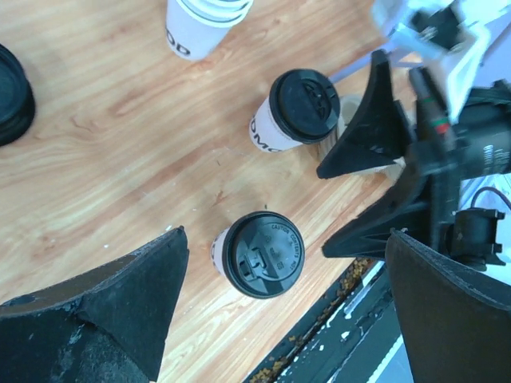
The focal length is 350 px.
Question: Depth reading at the black lid at (303, 95)?
A) 20.4 cm
B) 10.5 cm
C) 39.7 cm
Answer: C

Question: Based on this wrist cam shot, is the cup at (195, 32) left of where the TCP is now?
A) No
B) Yes
Answer: B

Question: what's the forward distance to the cup at (195, 32) from the fingertips along the gripper's axis
A) 174.7 cm
B) 97.8 cm
C) 30.7 cm
D) 54.8 cm
Answer: C

Question: The black lid at (303, 95) is to the right of the end effector, true?
A) No
B) Yes
Answer: B

